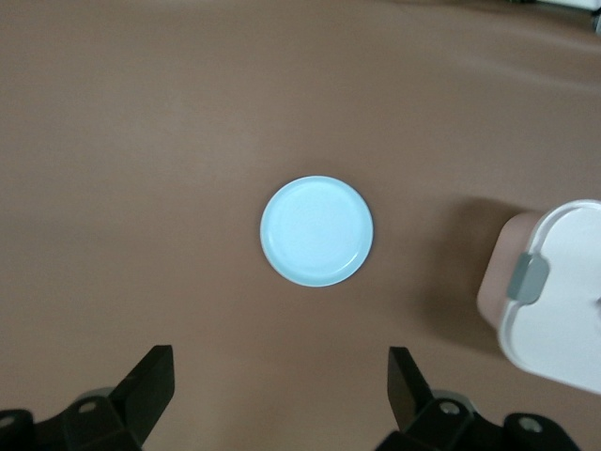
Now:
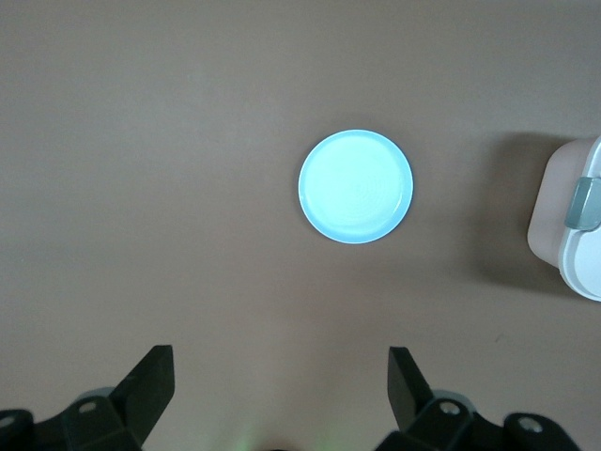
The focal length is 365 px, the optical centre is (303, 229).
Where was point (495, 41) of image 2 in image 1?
[462, 110]
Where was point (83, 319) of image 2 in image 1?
[26, 332]
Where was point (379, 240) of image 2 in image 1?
[335, 285]
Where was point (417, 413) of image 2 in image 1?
on the gripper
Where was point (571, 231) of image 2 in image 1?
[511, 302]
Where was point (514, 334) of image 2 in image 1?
[457, 390]
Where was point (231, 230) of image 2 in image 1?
[190, 258]
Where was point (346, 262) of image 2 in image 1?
[300, 303]
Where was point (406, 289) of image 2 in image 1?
[357, 336]
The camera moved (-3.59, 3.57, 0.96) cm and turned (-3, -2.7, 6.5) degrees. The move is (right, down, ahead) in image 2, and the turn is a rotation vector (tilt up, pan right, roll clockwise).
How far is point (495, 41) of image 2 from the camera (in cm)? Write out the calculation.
Same point in image 1: (462, 110)
Lens distortion: small
Without the rotation = (462, 110) rotated by (3, 2.7, -6.5) degrees = (470, 67)
Disparity in y = 67 - 41 = 26 px
Pixels from centre = 67 - 229 = -162 px
Depth = (focal length · move down - pixels from centre · move ahead) / disparity = (365 · 3.57 - (-162) · 0.96) / 26 = (1303.05 - (-155.52)) / 26 = 1458.57 / 26 = 56.1 cm
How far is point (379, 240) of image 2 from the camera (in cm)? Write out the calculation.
Same point in image 1: (335, 285)
Lens distortion: small
Without the rotation = (335, 285) rotated by (3, 2.7, -6.5) degrees = (357, 261)
Disparity in x = 357 - 379 = -22 px
Pixels from centre = 357 - 303 = 54 px
Depth = (focal length · move right - pixels from centre · move ahead) / disparity = (365 · (-3.59) - 54 · 0.96) / (-22) = (-1310.35 - 51.84) / (-22) = -1362.19 / (-22) = 61.9 cm
